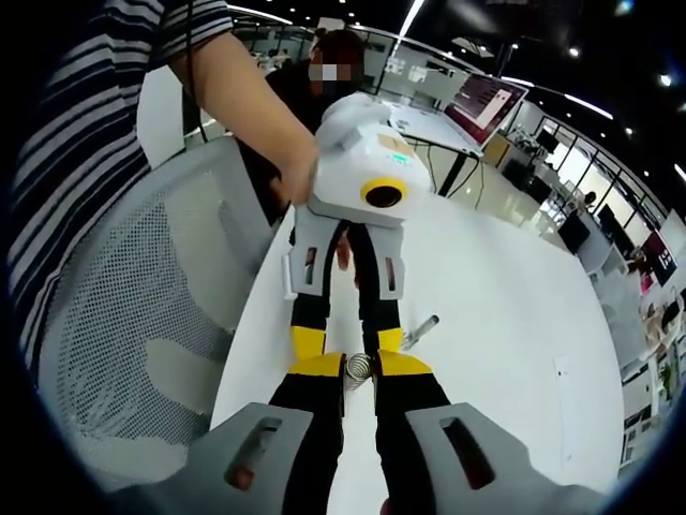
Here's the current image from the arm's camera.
(1) Work out how far the spot at pixel (241,232) is from the camera's viewpoint. I need it in millimeters. Leave out the unit.
Solution: 283
(2) I need to know: is the spot at pixel (518,220) nearer the camera than the spot at pixel (495,319) is?
Solution: Nope.
(3) The spot at pixel (459,111) is less than 300 mm from camera, true?
Solution: Nope.
(4) The spot at pixel (192,191) and the spot at pixel (388,292): which is further from the camera?
Solution: spot at pixel (192,191)
(5) Along the viewing direction, how far away is the spot at pixel (459,304) (millimeters)? Leave out the unit.
Solution: 341
(6) Distance between the spot at pixel (388,292) and the spot at pixel (459,111) please
I need it in millimeters. Leave out the unit.
Solution: 759
